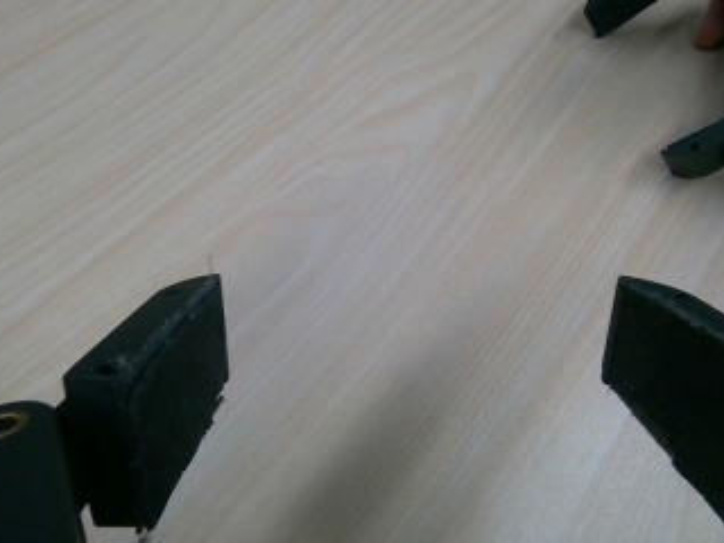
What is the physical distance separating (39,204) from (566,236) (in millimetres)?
212

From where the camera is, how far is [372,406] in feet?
0.541

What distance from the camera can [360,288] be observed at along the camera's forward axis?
0.184 metres

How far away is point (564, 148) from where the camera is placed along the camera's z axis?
0.217 m

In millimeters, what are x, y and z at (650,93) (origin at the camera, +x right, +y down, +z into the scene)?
(140, -86, 234)

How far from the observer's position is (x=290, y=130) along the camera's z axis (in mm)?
218

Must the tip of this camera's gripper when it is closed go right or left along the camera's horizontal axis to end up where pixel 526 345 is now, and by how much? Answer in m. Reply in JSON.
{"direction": "right", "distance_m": 0.047}

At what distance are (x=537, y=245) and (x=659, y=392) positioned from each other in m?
0.119

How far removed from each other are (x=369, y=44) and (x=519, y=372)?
0.175 metres

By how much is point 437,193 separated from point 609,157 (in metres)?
0.081

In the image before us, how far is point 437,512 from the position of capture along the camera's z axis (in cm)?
15.1

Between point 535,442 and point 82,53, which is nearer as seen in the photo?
point 535,442

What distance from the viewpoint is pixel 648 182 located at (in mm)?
209

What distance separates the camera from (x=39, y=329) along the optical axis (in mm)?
175

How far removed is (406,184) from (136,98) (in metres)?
0.130

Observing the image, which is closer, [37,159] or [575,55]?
[37,159]

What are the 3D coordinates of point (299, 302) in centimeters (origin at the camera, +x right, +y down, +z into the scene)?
(-2.3, 1.1, 18.1)

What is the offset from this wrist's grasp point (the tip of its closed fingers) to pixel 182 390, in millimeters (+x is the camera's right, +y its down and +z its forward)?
(-41, 11, -35)

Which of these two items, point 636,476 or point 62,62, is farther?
point 62,62

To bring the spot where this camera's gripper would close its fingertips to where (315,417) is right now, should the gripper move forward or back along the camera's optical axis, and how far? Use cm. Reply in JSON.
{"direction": "forward", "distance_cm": 5.0}

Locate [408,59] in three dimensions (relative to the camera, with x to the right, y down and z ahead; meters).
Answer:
(0.023, -0.104, 0.241)

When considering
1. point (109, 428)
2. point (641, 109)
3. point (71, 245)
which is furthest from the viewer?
point (641, 109)

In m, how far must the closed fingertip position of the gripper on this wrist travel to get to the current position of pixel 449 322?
0.069

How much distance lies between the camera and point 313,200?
202 mm

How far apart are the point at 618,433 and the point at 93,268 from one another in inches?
7.73

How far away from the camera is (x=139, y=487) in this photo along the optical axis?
2.64 inches

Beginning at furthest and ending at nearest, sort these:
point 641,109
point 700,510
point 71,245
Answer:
point 641,109 > point 71,245 > point 700,510
